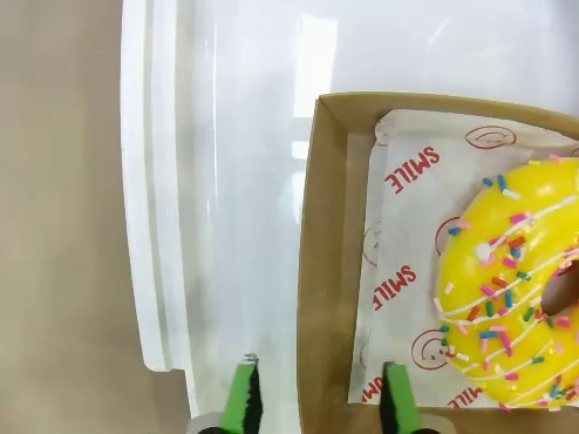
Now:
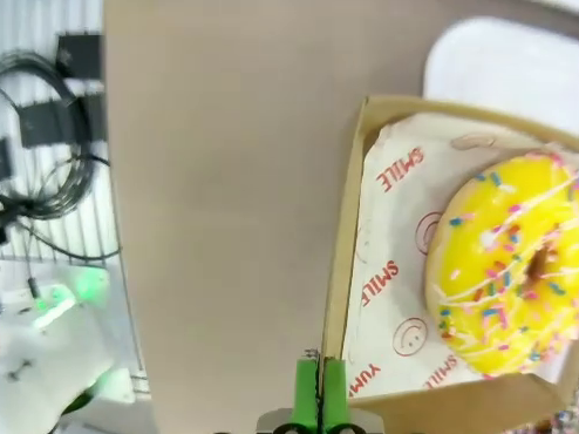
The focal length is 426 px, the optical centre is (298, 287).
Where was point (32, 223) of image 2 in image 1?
out of view
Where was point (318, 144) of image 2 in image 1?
[24, 167]
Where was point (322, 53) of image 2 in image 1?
[24, 25]
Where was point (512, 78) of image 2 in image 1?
out of view
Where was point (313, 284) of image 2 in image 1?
[64, 384]
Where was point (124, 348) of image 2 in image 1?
out of view
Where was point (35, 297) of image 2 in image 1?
out of view
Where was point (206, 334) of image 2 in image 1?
out of view
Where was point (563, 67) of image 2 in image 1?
out of view
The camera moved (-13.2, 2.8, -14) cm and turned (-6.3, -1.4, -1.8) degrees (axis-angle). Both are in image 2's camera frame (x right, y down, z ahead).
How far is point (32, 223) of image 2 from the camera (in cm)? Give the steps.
Match in image 1: out of view, so can't triangulate
Depth by eye ≈ 51.3 cm
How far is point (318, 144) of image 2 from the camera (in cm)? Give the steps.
Match in image 1: (24, 167)
Lens distortion: too large to triangulate
Depth by eye ≈ 29.6 cm
